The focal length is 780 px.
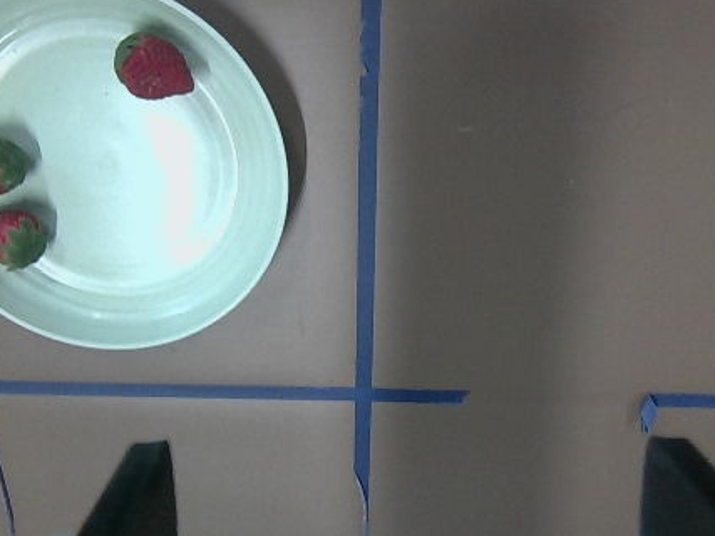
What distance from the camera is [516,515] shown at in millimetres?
501

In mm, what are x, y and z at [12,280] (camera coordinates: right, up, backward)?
(-190, -7, -429)

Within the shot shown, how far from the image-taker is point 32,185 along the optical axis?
41.5 cm

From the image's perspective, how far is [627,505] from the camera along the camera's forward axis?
1.624 ft

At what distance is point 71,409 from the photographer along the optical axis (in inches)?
18.89

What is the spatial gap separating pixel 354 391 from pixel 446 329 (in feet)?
0.223

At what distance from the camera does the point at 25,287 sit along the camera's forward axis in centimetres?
43.0

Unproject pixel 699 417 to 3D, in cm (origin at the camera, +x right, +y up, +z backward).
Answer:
(20.3, -8.9, -46.7)

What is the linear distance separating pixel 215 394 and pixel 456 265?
0.541 feet

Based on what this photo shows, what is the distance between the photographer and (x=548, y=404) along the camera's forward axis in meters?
0.467

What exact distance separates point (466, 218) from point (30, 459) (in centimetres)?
31.5

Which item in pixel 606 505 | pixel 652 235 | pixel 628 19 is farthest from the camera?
pixel 606 505

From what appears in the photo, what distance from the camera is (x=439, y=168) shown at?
0.411 meters

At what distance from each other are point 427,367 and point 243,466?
0.444 ft

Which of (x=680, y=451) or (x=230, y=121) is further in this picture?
(x=230, y=121)

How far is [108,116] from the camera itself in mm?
400

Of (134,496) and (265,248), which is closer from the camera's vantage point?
(134,496)

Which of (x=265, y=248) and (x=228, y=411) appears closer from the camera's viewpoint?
(x=265, y=248)

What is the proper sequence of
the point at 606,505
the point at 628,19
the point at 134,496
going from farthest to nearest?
the point at 606,505, the point at 628,19, the point at 134,496

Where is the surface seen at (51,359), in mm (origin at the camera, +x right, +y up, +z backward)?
(-183, -55, -466)

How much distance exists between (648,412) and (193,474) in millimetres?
282

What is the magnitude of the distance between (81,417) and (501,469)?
10.34 inches

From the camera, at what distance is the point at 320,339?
1.489 ft
